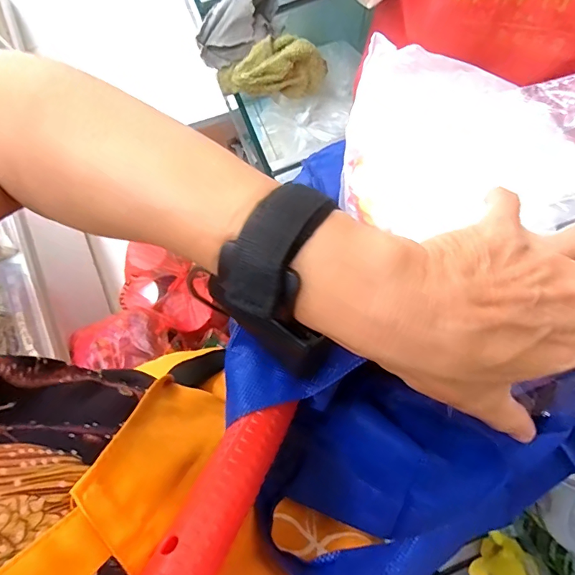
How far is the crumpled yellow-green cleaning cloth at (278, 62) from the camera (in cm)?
52.1
